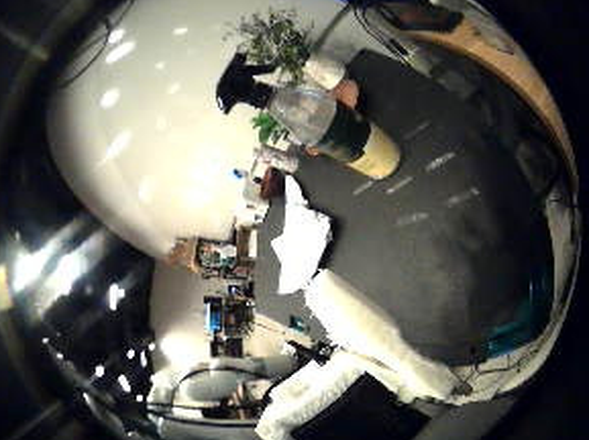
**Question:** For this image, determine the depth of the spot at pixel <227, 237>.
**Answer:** It's about 227.8 cm away.

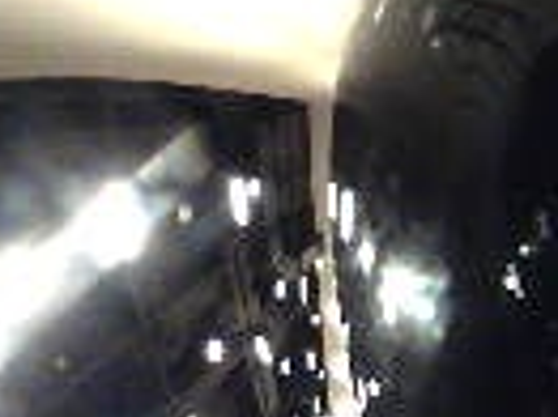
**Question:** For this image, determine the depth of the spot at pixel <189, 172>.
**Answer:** It's about 398.7 cm away.

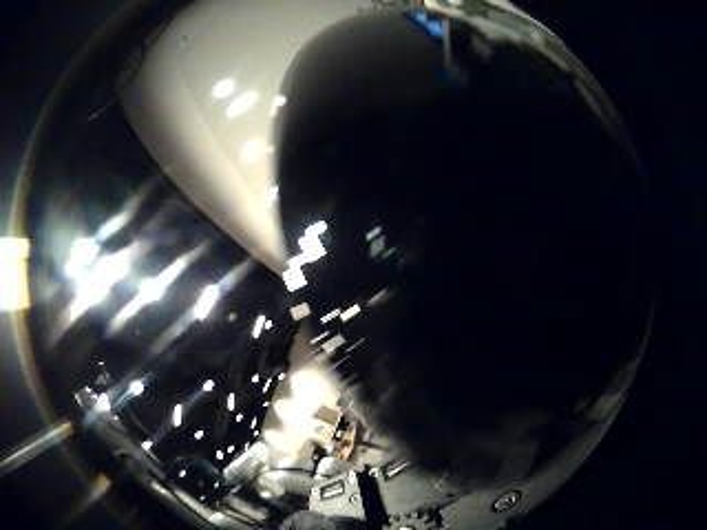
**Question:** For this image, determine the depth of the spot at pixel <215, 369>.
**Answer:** It's about 258.4 cm away.

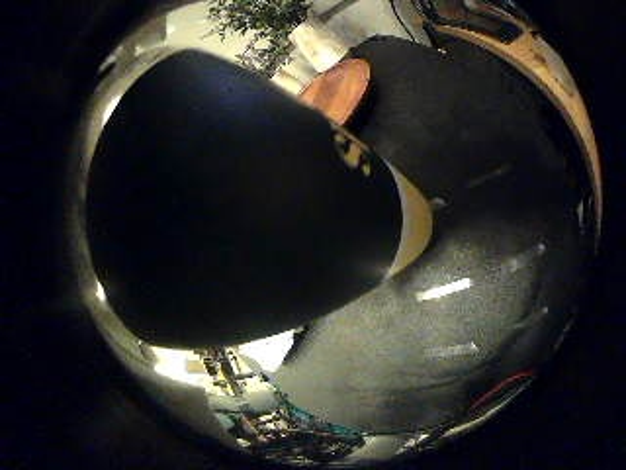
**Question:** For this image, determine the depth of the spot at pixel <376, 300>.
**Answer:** It's about 12.3 cm away.

